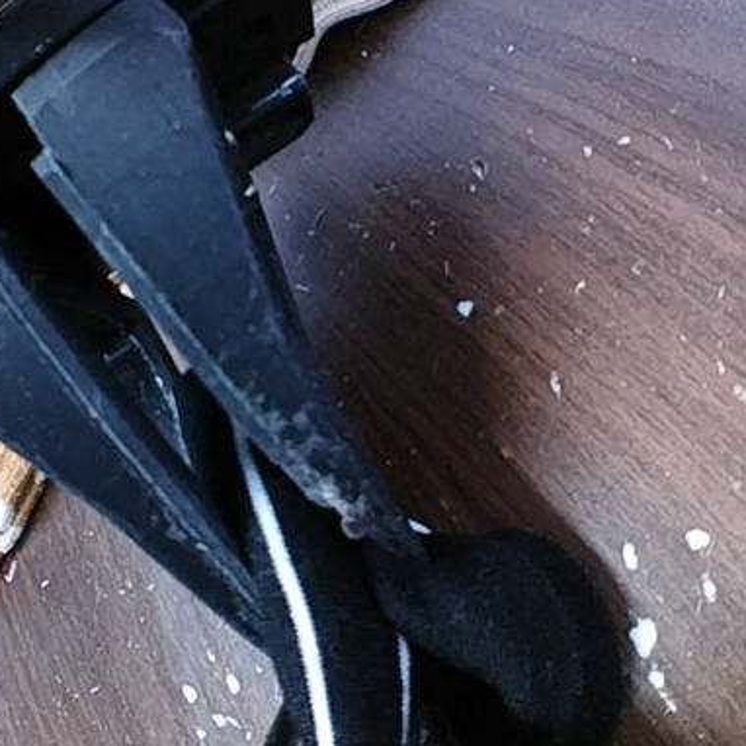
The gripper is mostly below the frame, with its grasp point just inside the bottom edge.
[request] I'm aiming for the black sock near <522, 657>: left or right from here?
[reply] right
[request] In the gripper's own frame, what's the up/down move from the current aim to the black sock near <522, 657>?
[reply] up 21 mm
[request] Say the depth of the black sock near <522, 657>.
[reply] roughly 79 mm
